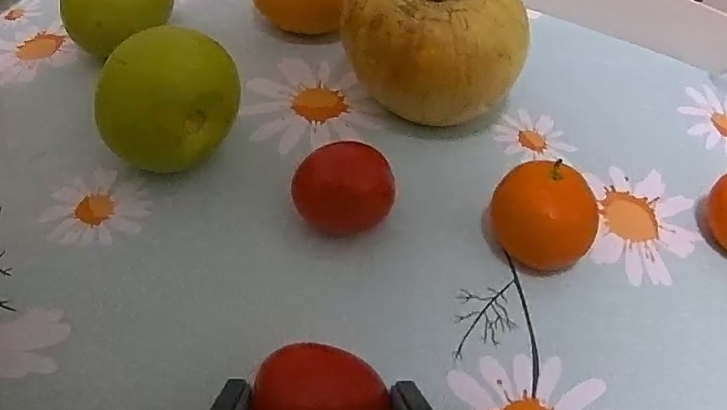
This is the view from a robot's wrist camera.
Turning the image 90 degrees counterclockwise, in which half would the green apple at pixel 166,94 land, bottom or top?
Answer: bottom
In this photo, which way should my eyes move to go from the small red tomato at pixel 342,188 to the green apple at pixel 166,94, left or right?
Answer: left
